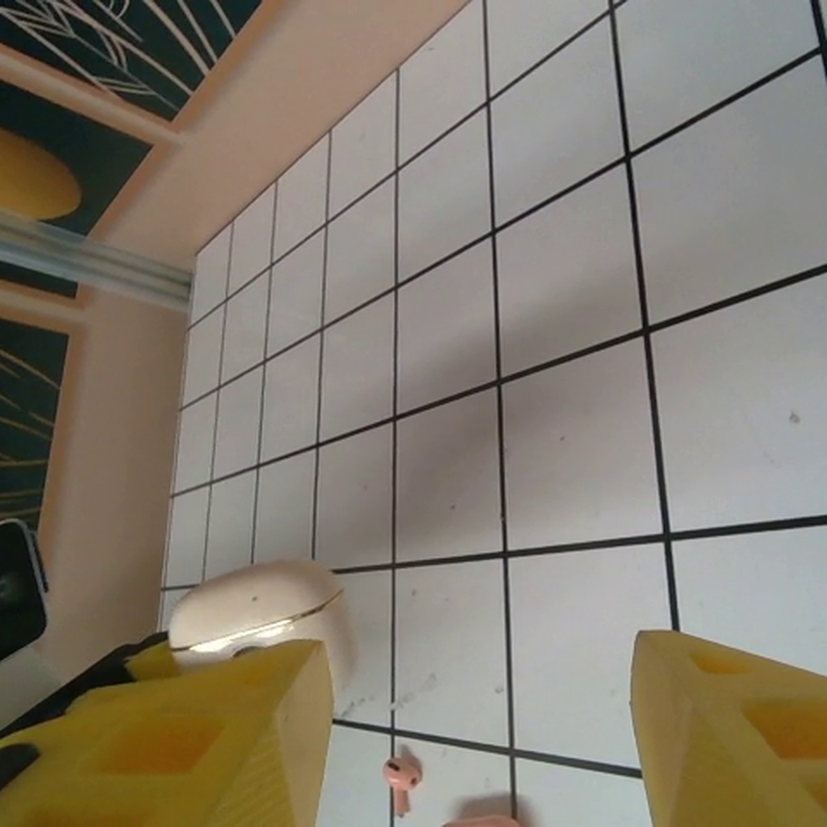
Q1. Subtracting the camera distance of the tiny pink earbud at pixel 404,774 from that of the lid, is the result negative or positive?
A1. Negative.

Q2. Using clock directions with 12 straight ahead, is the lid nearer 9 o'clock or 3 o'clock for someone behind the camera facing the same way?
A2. 9 o'clock.

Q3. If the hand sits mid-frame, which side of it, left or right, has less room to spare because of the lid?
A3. Left.

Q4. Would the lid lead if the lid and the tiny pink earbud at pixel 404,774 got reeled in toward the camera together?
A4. Yes.

